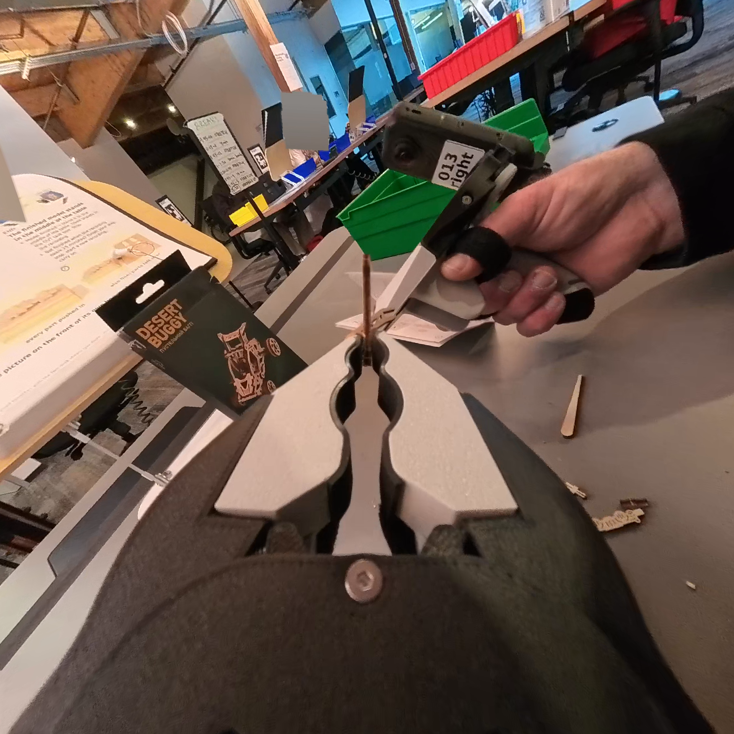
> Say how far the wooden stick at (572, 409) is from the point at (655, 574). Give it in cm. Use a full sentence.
distance from the wooden stick at (572, 409) to the point at (655, 574) is roughly 9 centimetres
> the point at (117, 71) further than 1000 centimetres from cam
no
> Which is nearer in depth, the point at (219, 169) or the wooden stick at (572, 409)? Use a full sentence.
Of the wooden stick at (572, 409) and the point at (219, 169), the one nearer the lens is the wooden stick at (572, 409).
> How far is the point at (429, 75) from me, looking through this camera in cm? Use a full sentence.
From the viewpoint of this photo, the point at (429, 75) is 145 centimetres away.
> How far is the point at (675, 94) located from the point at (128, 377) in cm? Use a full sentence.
The distance separating the point at (675, 94) and the point at (128, 377) is roughly 357 centimetres.
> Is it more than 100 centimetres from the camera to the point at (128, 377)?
yes
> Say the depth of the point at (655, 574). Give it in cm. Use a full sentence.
By my estimate, the point at (655, 574) is 14 centimetres from the camera.
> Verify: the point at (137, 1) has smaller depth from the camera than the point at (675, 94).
no
